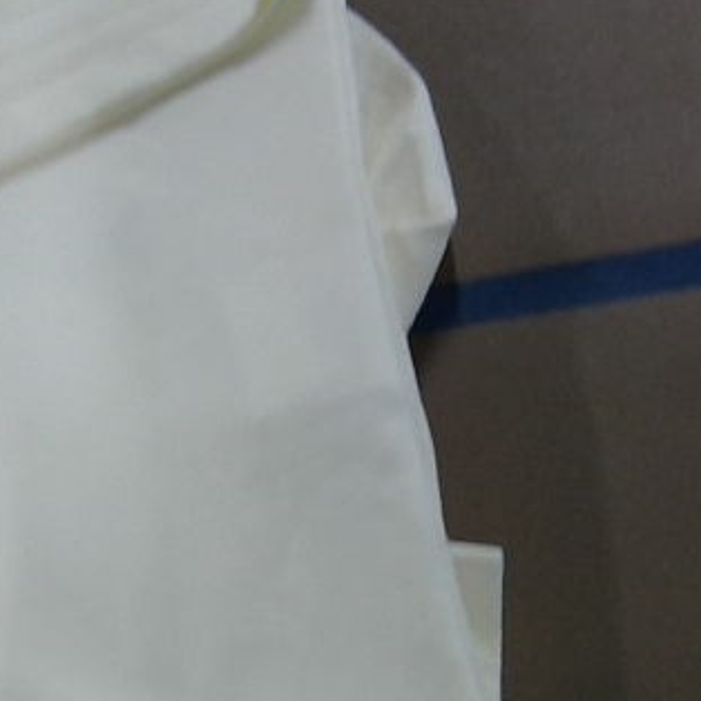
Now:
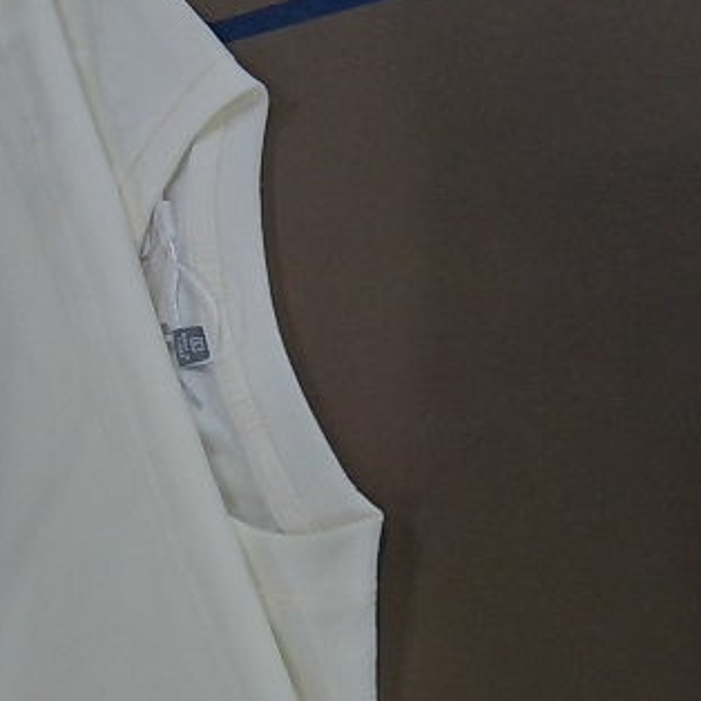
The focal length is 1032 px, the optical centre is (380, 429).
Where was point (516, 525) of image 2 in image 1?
out of view
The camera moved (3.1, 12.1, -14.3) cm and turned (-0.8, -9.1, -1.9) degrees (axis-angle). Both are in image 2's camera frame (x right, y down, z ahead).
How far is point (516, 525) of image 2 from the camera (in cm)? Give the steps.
In image 1: out of view, so can't triangulate
Depth ≈ 31.9 cm
